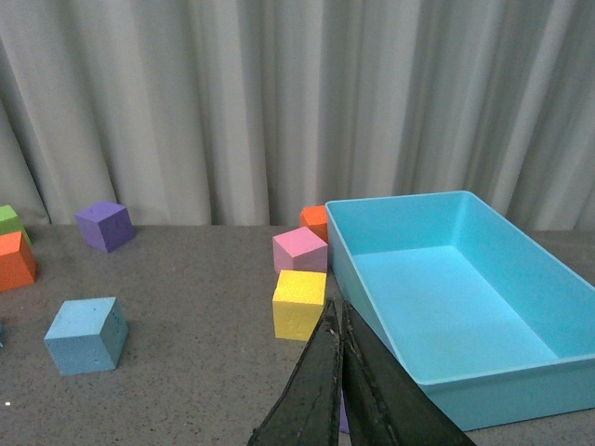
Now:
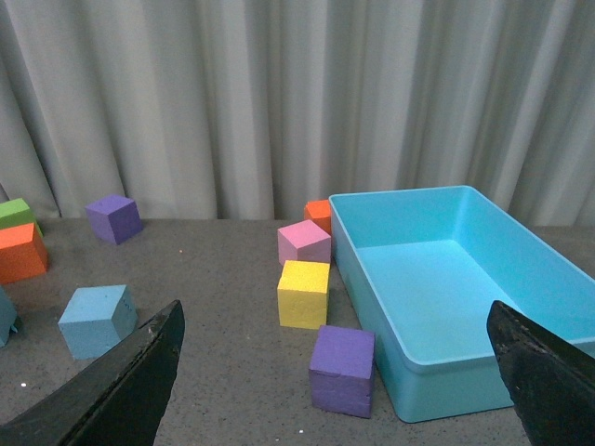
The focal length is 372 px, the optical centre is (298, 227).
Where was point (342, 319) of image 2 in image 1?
hidden
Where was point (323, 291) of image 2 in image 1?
[320, 302]
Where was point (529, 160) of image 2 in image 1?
[528, 163]
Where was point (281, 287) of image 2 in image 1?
[276, 299]
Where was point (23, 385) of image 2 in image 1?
[7, 403]
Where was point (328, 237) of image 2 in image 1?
[325, 245]
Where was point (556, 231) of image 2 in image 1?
[556, 236]
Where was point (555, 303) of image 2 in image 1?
[558, 313]
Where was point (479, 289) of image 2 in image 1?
[479, 298]
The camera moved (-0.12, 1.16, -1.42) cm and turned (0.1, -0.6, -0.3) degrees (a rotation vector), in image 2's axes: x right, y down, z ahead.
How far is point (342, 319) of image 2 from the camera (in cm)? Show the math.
Same point in image 1: hidden, so can't triangulate
Estimated depth ≈ 48.9 cm
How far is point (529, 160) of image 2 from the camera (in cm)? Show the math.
Same point in image 1: (528, 163)
Lens distortion: small
Without the rotation = (528, 163) rotated by (-0.1, 0.6, 0.3) degrees = (534, 164)
Shift in x = 534 - 529 = 5 px, too small to triangulate
Estimated depth ≈ 67.6 cm
